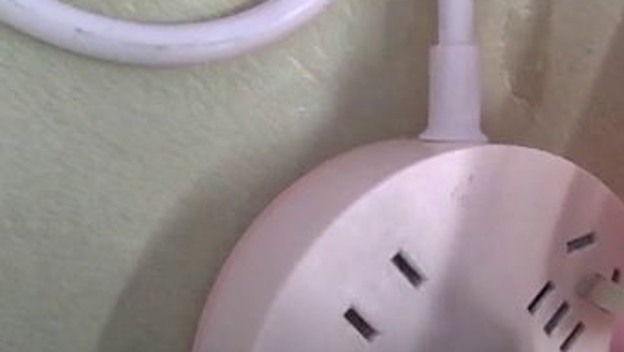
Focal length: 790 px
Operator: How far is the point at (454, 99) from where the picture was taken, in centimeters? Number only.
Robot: 16.3
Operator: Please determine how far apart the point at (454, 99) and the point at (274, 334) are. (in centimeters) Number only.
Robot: 6.3
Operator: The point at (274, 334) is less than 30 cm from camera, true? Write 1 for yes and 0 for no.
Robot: 1
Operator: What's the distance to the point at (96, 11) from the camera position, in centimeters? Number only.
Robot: 14.2
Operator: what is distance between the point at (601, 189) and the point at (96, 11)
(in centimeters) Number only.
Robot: 9.9
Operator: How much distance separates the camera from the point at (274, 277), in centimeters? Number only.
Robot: 13.5
